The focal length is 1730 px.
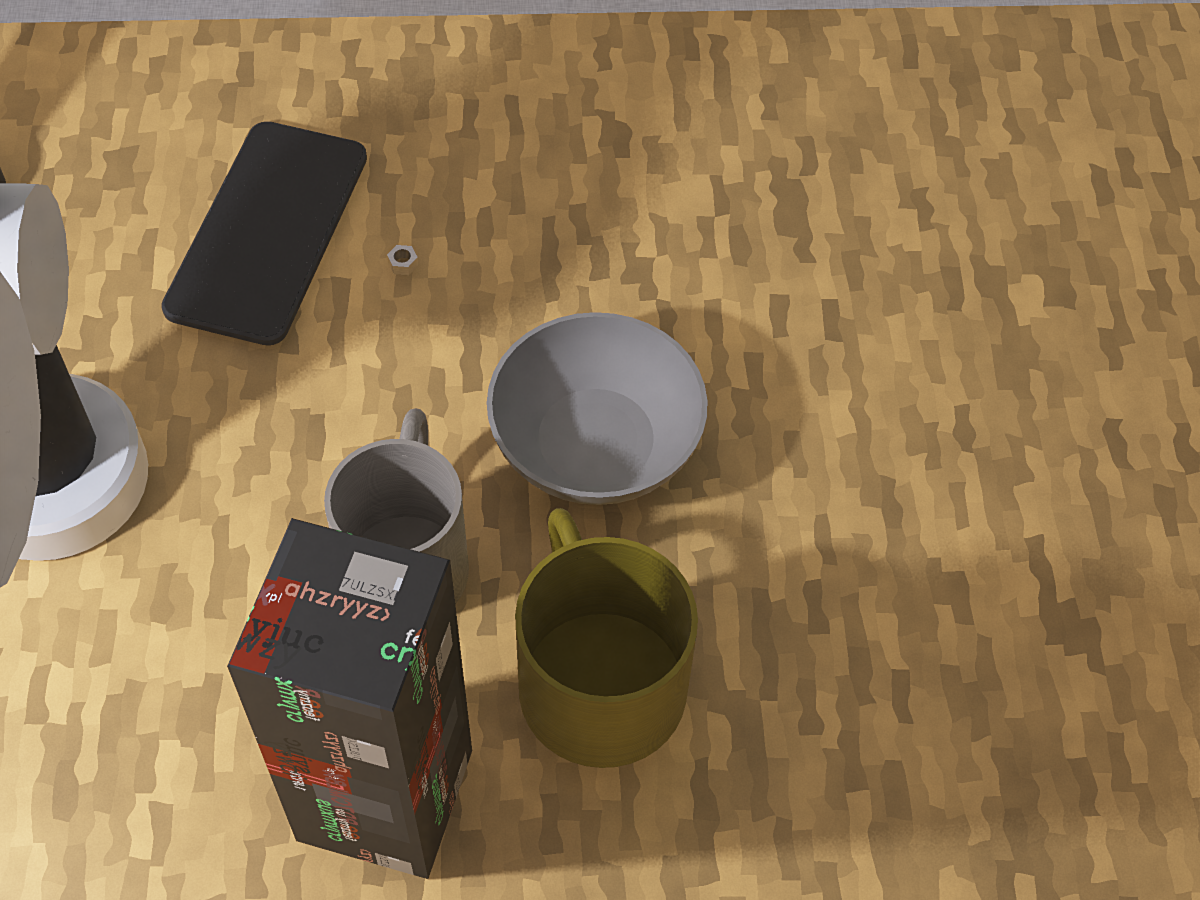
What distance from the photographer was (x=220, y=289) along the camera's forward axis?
1.03 m

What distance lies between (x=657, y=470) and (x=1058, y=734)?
256 millimetres

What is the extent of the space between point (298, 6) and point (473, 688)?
4.405ft

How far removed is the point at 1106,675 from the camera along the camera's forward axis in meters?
0.92

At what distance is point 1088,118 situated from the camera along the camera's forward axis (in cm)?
112.3

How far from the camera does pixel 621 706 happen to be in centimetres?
81.7

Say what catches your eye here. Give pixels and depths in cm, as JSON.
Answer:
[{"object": "mug", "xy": [603, 647], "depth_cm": 91.4}, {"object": "bowl", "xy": [597, 407], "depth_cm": 99.3}]

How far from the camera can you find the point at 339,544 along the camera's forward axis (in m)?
0.71

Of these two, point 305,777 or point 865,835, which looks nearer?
point 305,777

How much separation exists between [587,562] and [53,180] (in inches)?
17.87

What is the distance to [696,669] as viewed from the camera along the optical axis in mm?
912

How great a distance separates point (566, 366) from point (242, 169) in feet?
0.83

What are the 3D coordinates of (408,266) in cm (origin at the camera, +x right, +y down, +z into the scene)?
(-11.5, -11.0, 103.8)

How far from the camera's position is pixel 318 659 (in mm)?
682

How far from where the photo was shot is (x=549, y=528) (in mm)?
902

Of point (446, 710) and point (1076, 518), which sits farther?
point (1076, 518)

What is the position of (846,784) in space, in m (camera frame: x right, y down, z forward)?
(0.126, 0.171, 0.881)

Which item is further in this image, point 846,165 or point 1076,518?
point 846,165
